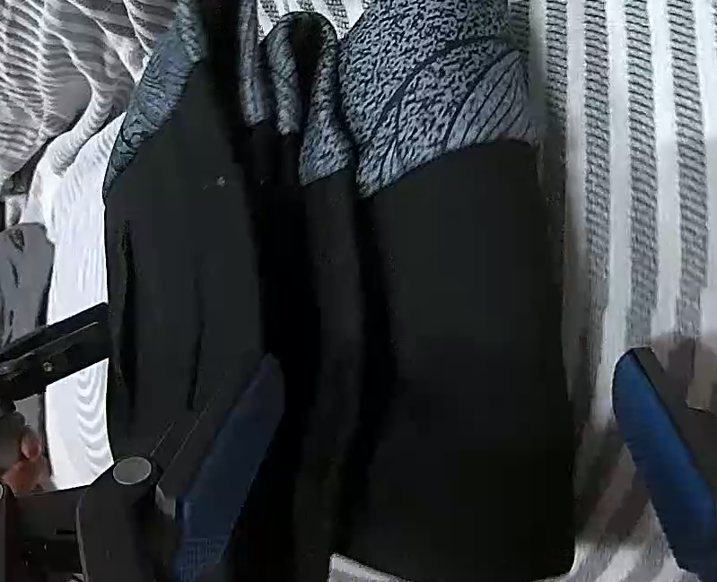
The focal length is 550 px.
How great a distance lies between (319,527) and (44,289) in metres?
0.508

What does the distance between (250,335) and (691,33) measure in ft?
0.429

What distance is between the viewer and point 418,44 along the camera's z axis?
0.124 m

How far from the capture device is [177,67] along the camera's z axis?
15.9 cm

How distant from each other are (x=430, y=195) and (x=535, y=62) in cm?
4.8

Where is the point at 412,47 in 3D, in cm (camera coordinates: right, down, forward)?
(1.2, -5.9, 12.5)

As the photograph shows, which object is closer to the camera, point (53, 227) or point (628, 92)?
point (628, 92)

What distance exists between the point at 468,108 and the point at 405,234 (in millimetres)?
33

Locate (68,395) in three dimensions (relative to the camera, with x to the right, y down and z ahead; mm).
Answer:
(-272, 104, 462)

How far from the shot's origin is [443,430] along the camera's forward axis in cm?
12.8

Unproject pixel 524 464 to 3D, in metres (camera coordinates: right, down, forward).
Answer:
(0.036, 0.040, 0.118)

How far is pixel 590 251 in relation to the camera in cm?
12.5

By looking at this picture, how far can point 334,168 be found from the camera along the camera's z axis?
0.468ft

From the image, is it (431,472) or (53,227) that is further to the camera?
(53,227)

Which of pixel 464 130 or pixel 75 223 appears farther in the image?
pixel 75 223

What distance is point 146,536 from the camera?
0.074 m

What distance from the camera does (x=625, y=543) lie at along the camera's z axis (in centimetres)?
12.5

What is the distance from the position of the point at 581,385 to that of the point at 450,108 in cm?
7.6

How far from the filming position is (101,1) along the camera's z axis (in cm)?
25.6

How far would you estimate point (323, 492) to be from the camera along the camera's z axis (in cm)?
13.7

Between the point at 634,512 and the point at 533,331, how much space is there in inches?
2.36
